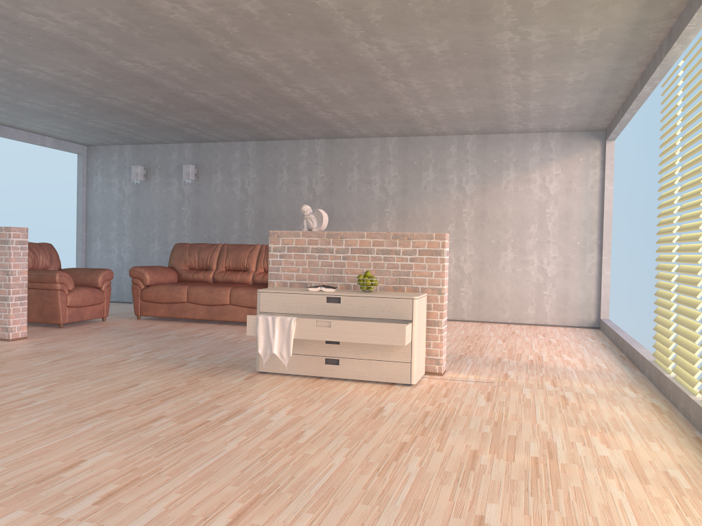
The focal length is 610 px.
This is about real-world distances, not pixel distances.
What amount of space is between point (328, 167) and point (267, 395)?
526 centimetres

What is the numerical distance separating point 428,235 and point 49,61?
3.57 meters

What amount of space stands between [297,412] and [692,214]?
258cm

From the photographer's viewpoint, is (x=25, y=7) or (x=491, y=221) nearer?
(x=25, y=7)

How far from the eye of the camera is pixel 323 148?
8.58m

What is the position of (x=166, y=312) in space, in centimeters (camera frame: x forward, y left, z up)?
(732, 222, -60)

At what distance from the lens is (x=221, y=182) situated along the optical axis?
29.6 ft

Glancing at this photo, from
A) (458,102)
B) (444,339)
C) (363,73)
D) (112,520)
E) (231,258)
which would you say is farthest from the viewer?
(231,258)

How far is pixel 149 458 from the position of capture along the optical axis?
261 cm

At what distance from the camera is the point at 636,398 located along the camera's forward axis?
391 cm

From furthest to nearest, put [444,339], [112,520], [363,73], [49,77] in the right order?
[49,77]
[363,73]
[444,339]
[112,520]

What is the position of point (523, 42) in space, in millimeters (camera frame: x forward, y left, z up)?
(4455, -1263, 1620)

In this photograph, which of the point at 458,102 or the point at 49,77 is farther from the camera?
the point at 458,102

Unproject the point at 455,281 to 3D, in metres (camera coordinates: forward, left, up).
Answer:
(8.09, -1.39, -0.24)

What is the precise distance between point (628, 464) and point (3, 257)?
5.39 meters

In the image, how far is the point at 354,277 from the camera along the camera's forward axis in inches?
175

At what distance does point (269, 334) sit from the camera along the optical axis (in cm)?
413

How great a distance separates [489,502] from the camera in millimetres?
2235

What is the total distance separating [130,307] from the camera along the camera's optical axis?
894cm

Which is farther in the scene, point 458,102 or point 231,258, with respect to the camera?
point 231,258

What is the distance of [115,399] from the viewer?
11.8 feet

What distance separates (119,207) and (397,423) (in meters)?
7.59

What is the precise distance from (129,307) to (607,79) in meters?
6.96
